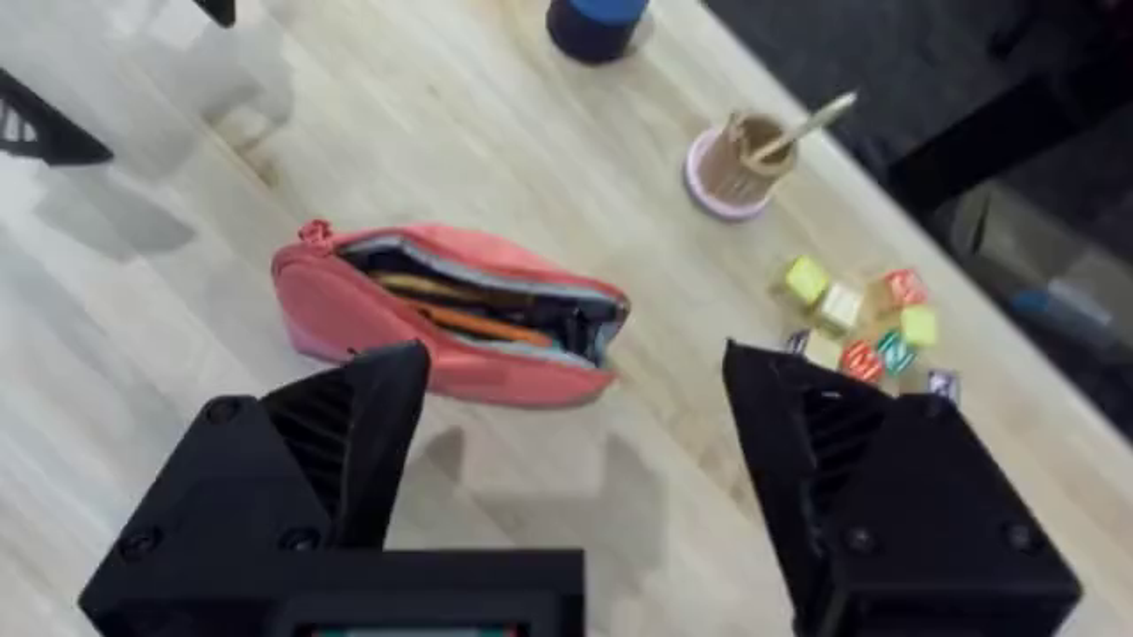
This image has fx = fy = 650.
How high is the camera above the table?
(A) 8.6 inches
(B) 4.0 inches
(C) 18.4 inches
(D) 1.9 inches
C
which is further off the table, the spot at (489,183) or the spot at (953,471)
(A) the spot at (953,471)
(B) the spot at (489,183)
A
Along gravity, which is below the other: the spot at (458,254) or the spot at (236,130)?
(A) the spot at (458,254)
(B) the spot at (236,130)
B
